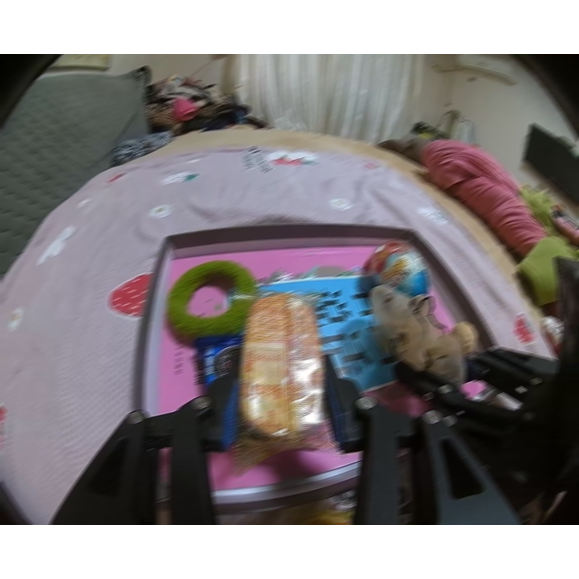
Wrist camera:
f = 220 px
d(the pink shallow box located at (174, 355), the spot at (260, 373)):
9.2 centimetres.
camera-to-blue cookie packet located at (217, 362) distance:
12.9 centimetres.
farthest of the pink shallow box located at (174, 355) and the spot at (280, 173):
The spot at (280, 173).
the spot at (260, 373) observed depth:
9.6 centimetres.
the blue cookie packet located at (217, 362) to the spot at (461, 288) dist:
25.3 centimetres.
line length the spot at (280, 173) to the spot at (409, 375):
41.8 centimetres.
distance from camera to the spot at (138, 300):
18.0 centimetres.
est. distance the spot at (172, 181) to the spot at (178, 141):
79.9 centimetres.
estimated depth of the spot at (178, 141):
80.3 centimetres.
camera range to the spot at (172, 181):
34.1 centimetres.
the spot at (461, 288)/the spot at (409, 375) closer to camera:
The spot at (409, 375).
